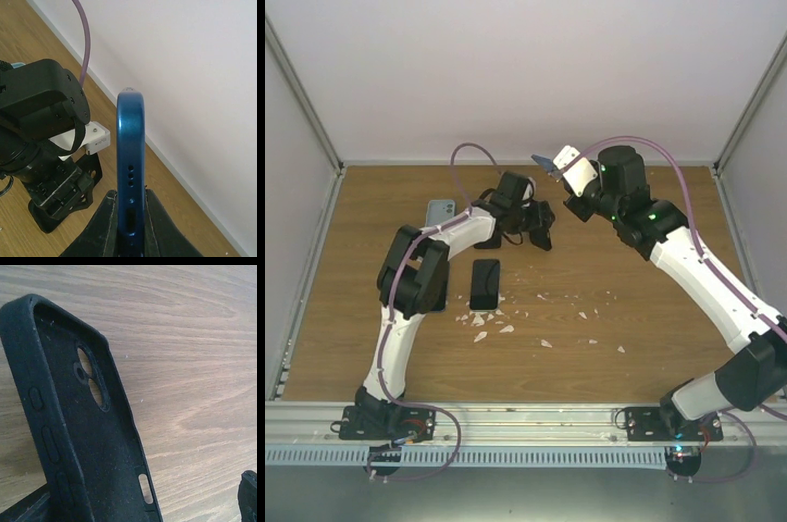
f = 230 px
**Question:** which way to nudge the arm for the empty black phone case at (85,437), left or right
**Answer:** Left

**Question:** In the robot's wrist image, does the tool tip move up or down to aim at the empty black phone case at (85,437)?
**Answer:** Up

